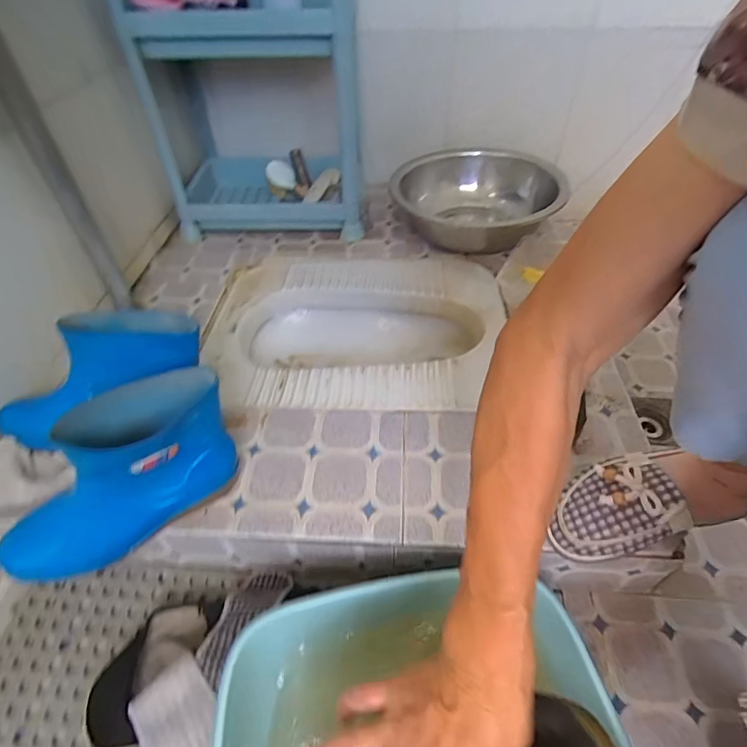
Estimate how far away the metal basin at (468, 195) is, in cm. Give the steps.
Edges: (389, 192), (570, 192)
Actual size ≈ 35.9 cm
Size in pixels = 570 - 389 = 181 px
Focal length ≈ 450 px
Distance from the camera = focal length × actual size / size in pixels = 450 × 35.9 / 181 = 89.3 cm
